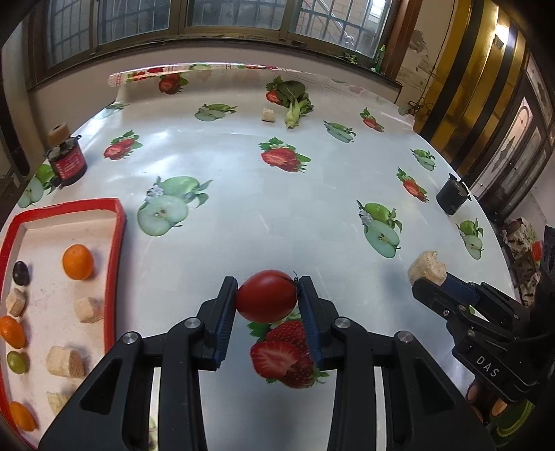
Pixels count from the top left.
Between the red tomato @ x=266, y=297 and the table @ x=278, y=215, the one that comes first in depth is the red tomato.
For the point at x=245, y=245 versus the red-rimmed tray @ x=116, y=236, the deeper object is the point at x=245, y=245.
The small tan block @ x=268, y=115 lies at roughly 0.366 meters from the camera.
